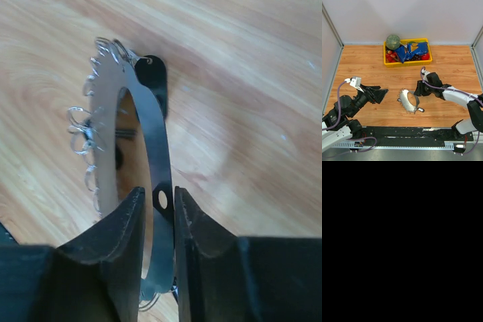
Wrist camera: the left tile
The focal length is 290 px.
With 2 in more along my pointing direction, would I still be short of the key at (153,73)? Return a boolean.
true

